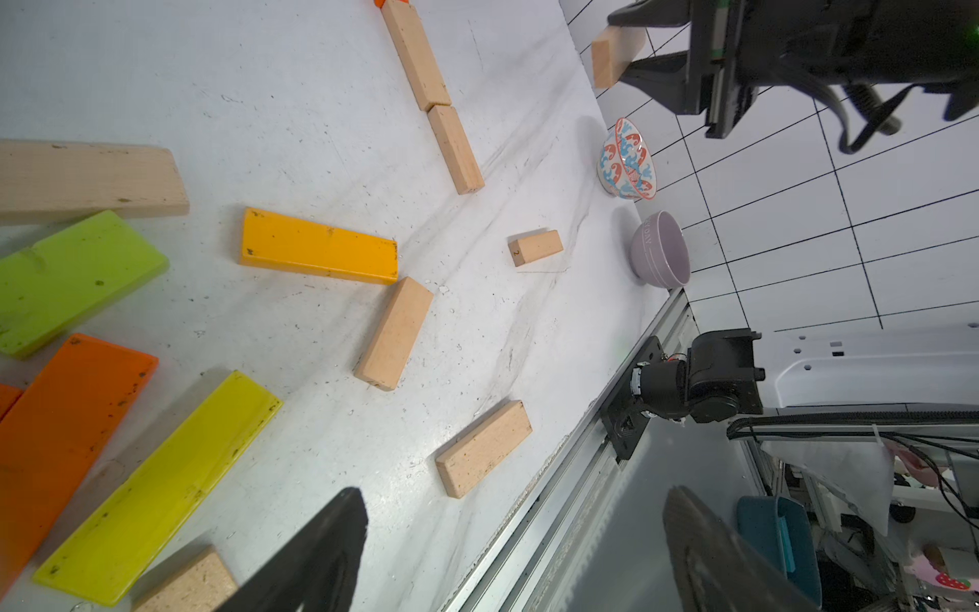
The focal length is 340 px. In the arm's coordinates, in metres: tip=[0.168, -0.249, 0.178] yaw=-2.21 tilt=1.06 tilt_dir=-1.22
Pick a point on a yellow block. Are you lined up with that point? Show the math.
Yellow block: at (117, 542)
Where the gripper would land if lowered vertically: (317, 470)
Gap right in the image ≈ -0.075 m
Gap up in the image ≈ -0.020 m
Image right, in the arm's axes = (cos(yaw), sin(yaw)) = (cos(-2.21), sin(-2.21)) = (-0.597, -0.803)
Image up, in the arm's axes = (-sin(yaw), cos(yaw)) = (0.803, -0.597)
Move = gap right · image right + gap up · image up = -0.075 · (-0.597, -0.803) + (-0.020) · (0.803, -0.597) = (0.029, 0.072) m
Target = tip + move = (0.168, -0.249) + (0.029, 0.072) = (0.197, -0.177) m
Length of the move = √(0.029² + 0.072²) = 0.078 m
Lined up (within 0.02 m)? 0.078 ≥ 0.02, so no
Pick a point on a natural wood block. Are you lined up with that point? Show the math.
Natural wood block: at (443, 118)
Where the gripper would land if lowered vertically: (317, 470)
Gap right in the image ≈ 0.055 m
Gap up in the image ≈ 0.276 m
Image right, in the arm's axes = (cos(yaw), sin(yaw)) = (cos(-2.21), sin(-2.21)) = (-0.597, -0.803)
Image up, in the arm's axes = (-sin(yaw), cos(yaw)) = (0.803, -0.597)
Move = gap right · image right + gap up · image up = 0.055 · (-0.597, -0.803) + 0.276 · (0.803, -0.597) = (0.189, -0.209) m
Target = tip + move = (0.168, -0.249) + (0.189, -0.209) = (0.357, -0.458) m
Length of the move = √(0.189² + (-0.209)²) = 0.282 m
Lined up (within 0.02 m)? 0.282 ≥ 0.02, so no
